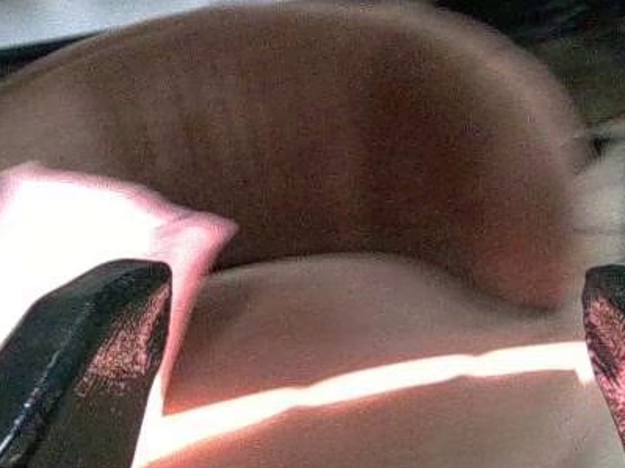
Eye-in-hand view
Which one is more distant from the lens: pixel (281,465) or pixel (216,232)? pixel (216,232)
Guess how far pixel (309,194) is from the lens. 94.5 centimeters
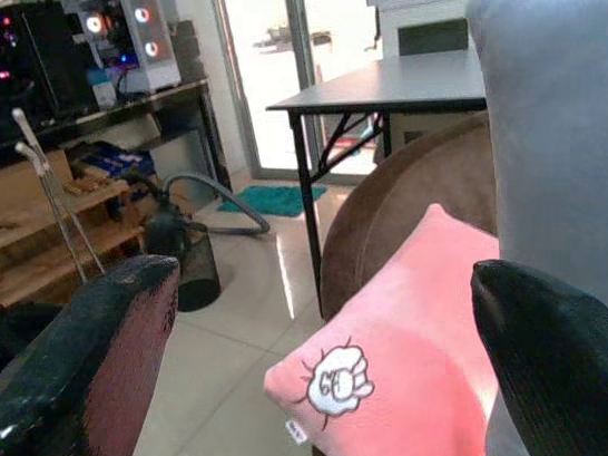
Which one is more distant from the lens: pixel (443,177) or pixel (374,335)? pixel (443,177)
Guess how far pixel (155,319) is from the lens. 8.7 centimeters
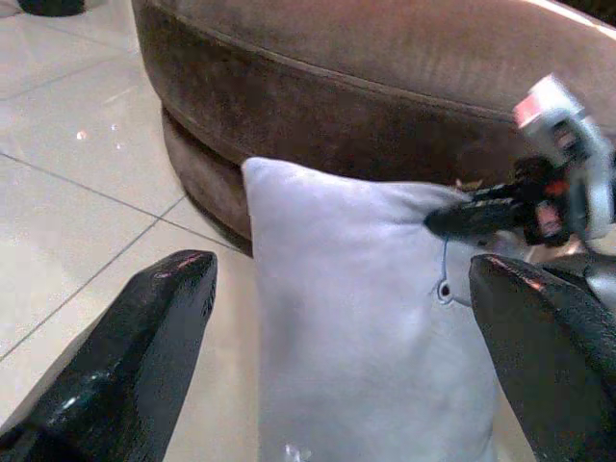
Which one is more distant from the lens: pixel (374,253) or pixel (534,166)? pixel (374,253)
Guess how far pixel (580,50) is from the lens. 34.7 centimeters
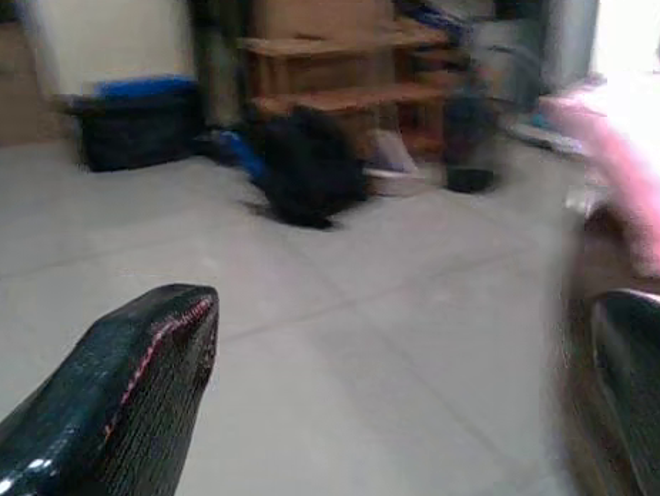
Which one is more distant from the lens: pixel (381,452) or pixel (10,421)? pixel (381,452)
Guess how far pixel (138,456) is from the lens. 7.1 centimeters
